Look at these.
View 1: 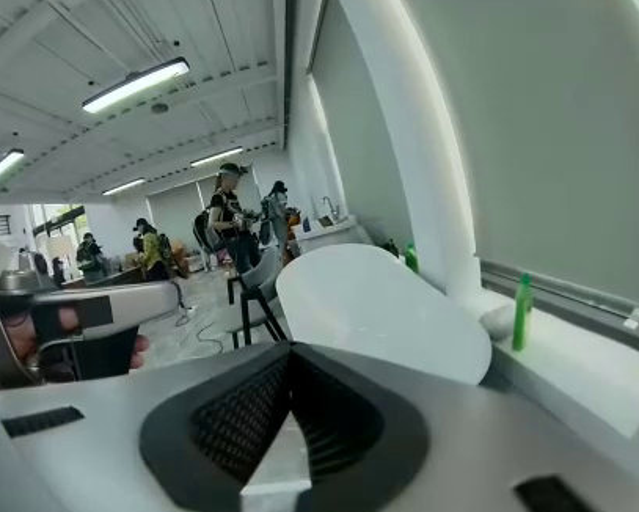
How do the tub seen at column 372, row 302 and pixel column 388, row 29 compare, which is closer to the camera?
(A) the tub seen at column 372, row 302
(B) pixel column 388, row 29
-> (B) pixel column 388, row 29
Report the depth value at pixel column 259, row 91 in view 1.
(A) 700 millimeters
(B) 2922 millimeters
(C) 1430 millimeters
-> (B) 2922 millimeters
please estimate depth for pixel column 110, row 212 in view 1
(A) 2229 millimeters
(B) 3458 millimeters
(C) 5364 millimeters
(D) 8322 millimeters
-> (B) 3458 millimeters
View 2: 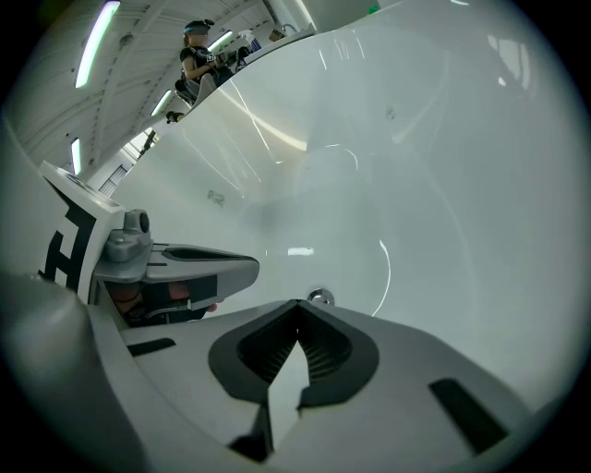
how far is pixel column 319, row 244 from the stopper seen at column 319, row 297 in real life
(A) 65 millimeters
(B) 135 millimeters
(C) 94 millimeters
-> (B) 135 millimeters
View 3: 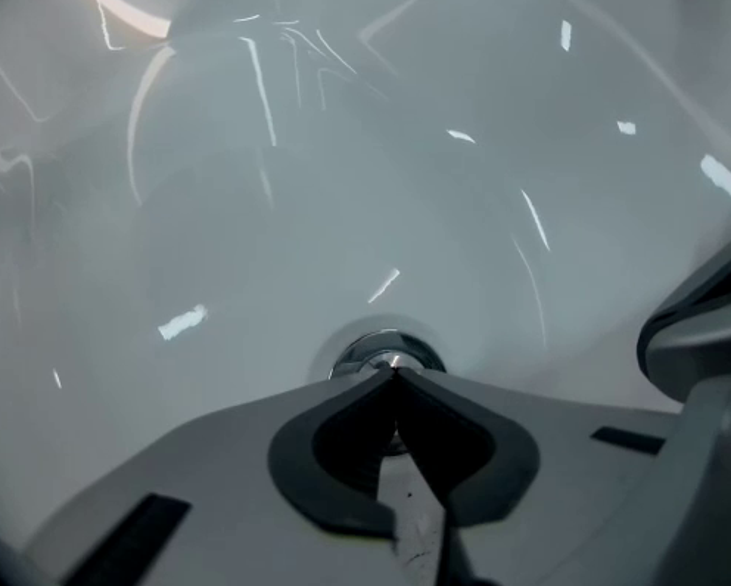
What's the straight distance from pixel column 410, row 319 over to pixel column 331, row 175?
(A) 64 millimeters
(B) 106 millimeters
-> (B) 106 millimeters
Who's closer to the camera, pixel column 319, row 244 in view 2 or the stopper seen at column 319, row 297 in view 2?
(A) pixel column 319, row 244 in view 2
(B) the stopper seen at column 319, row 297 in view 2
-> (B) the stopper seen at column 319, row 297 in view 2
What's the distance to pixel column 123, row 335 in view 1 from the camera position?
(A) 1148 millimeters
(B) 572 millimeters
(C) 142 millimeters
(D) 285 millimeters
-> (C) 142 millimeters
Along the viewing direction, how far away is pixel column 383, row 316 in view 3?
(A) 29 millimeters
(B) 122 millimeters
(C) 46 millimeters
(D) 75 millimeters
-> (B) 122 millimeters
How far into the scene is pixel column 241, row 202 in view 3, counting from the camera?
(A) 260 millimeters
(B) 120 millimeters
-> (B) 120 millimeters
